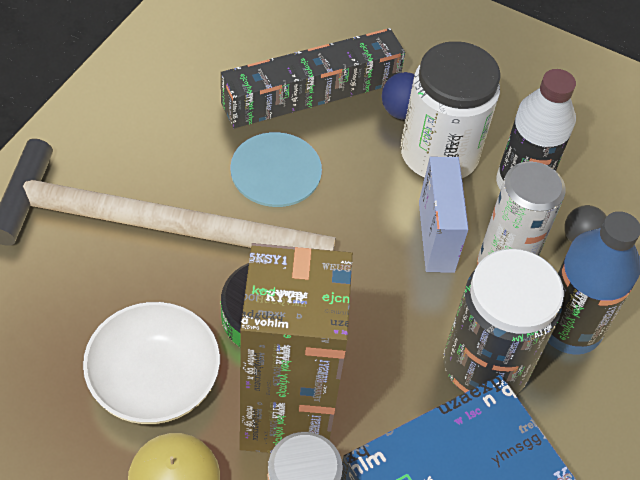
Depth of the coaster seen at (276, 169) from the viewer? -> 42.2 inches
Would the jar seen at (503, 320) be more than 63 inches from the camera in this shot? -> no
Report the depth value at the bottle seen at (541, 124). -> 38.8 inches
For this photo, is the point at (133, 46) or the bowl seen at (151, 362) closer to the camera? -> the bowl seen at (151, 362)
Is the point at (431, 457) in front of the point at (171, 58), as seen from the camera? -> yes
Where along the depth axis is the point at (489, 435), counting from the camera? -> 33.7 inches
